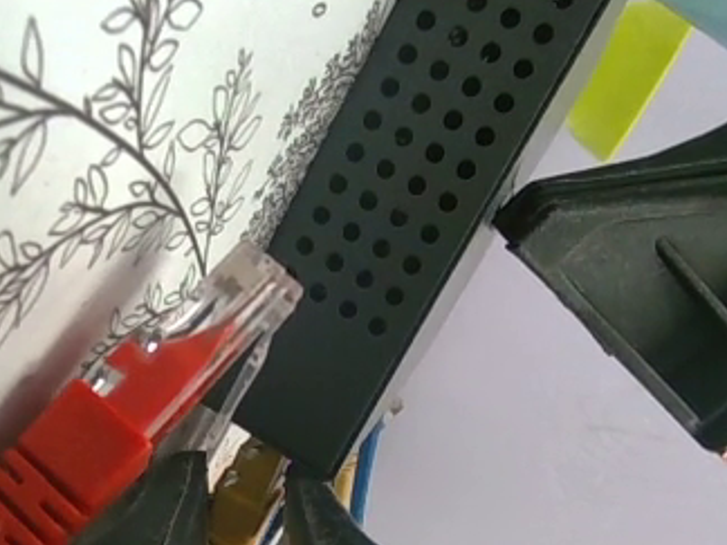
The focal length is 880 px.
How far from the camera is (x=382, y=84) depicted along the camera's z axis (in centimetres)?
13.0

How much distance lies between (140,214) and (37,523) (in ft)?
0.098

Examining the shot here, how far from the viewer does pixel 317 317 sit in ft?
0.430

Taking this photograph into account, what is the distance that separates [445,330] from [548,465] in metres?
0.153

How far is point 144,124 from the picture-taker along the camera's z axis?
7.1 centimetres

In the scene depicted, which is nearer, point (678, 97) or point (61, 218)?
point (61, 218)

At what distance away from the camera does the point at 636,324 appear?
0.698 feet

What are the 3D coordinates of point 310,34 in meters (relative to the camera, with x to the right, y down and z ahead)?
(-0.006, -0.026, 0.100)

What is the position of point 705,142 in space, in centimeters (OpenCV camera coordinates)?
(8.0, -3.0, 22.4)

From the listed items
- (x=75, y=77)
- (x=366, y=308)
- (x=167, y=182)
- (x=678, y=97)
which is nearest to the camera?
(x=75, y=77)

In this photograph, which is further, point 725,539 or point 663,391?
point 725,539

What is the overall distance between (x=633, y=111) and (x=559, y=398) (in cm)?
29.2

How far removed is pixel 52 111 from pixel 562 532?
81.7 cm

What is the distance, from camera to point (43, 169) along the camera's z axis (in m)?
0.060

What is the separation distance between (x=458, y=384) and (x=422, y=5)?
2.303ft

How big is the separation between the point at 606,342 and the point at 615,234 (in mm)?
29

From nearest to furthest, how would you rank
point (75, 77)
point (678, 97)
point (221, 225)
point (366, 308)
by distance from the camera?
point (75, 77)
point (221, 225)
point (366, 308)
point (678, 97)

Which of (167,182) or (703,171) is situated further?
(703,171)

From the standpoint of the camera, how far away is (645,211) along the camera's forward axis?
0.197 metres

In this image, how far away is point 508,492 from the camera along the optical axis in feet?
2.676

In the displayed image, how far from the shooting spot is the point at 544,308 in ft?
2.592

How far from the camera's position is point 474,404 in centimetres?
81.3

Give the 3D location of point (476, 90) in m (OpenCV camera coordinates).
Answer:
(0.016, -0.025, 0.131)
